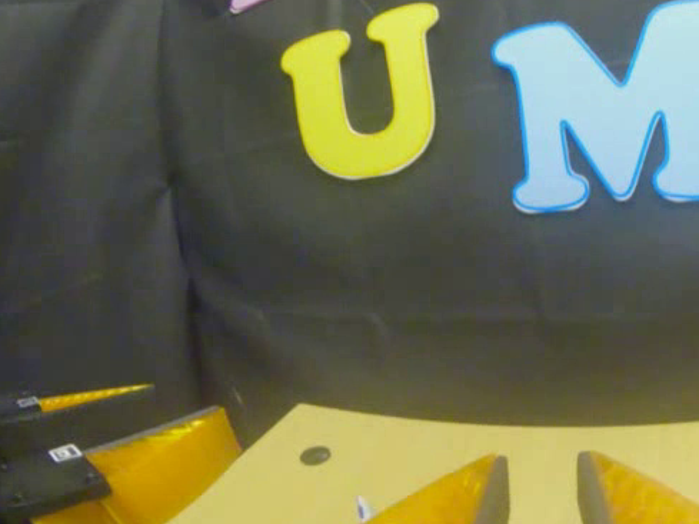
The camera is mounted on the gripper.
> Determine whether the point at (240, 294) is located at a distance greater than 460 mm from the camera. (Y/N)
Y
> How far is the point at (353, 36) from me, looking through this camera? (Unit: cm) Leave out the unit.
68.9
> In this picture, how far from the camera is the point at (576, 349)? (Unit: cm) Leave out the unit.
60.6
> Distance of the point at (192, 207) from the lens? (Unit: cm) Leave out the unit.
101.4
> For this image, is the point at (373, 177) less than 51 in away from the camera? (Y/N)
Y
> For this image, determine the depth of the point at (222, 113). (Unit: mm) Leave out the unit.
896
